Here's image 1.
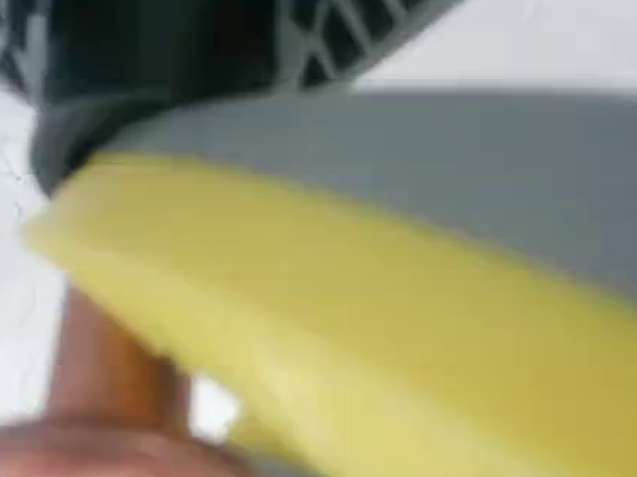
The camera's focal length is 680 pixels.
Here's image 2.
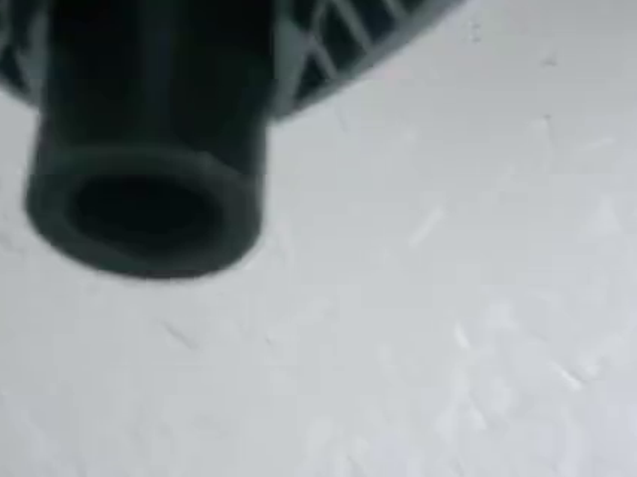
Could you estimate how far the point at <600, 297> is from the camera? 0.284 m.
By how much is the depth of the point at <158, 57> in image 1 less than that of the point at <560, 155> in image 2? 0.169 m.
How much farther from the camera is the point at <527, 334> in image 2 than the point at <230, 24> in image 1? 0.174 m.
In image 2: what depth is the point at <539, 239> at 0.279 m.
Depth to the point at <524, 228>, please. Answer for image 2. 0.278 m.
